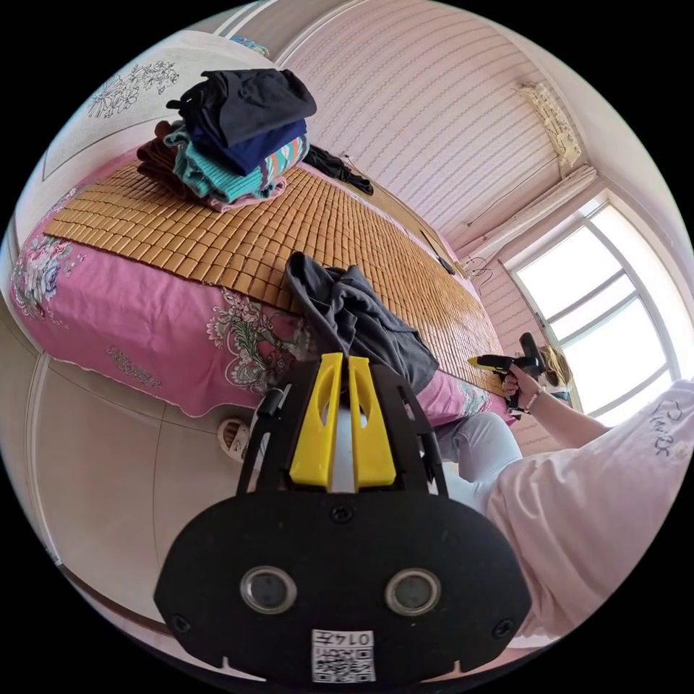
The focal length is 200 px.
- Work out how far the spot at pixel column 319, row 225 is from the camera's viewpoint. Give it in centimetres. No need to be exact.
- 47cm
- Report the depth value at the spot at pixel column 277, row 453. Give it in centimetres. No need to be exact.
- 7cm
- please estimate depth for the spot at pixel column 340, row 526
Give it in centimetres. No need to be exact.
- 4cm
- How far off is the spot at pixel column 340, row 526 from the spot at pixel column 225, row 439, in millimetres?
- 647mm
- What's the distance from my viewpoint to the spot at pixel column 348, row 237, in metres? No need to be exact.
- 0.53m
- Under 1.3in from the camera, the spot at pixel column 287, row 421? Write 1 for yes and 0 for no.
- 0
